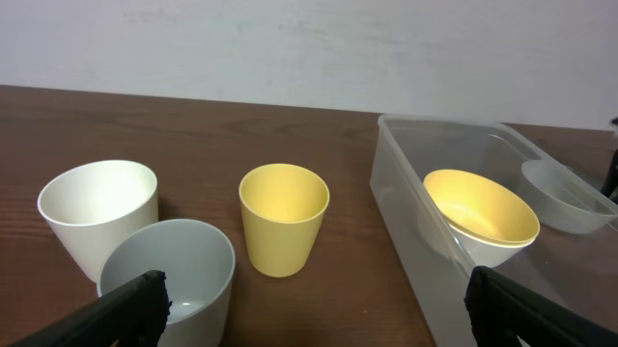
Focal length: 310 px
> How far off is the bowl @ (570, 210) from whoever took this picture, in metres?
0.307
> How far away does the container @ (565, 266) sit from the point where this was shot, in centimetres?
32.0
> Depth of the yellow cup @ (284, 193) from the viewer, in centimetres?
30.2
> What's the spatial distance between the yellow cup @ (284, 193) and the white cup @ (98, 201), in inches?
6.3
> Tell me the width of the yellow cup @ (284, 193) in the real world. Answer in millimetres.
62
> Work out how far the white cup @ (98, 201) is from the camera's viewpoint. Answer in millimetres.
266
